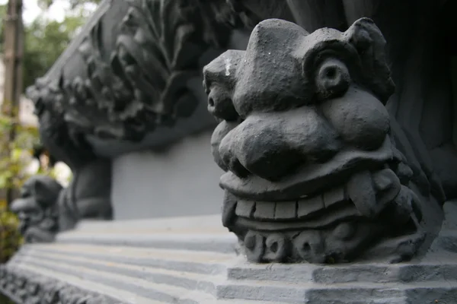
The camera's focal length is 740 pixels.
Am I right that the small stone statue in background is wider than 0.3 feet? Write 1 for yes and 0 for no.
1
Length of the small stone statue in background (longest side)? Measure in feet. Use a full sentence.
Based on the photo, the length of the small stone statue in background is estimated at 0.6 feet.
